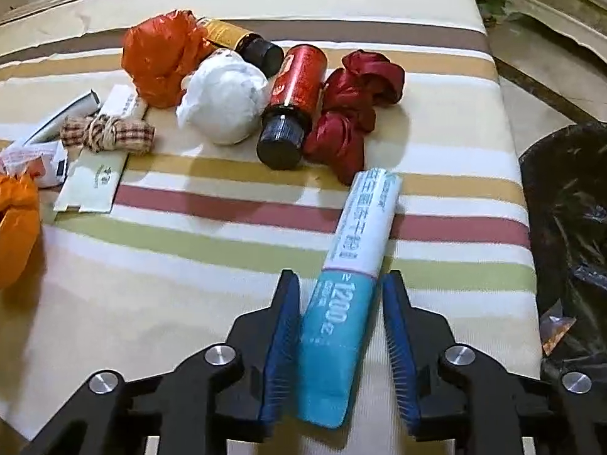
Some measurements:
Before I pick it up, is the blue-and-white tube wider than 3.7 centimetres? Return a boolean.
False
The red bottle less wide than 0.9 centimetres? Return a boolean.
False
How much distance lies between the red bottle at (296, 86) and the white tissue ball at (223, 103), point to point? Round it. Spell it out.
Four centimetres
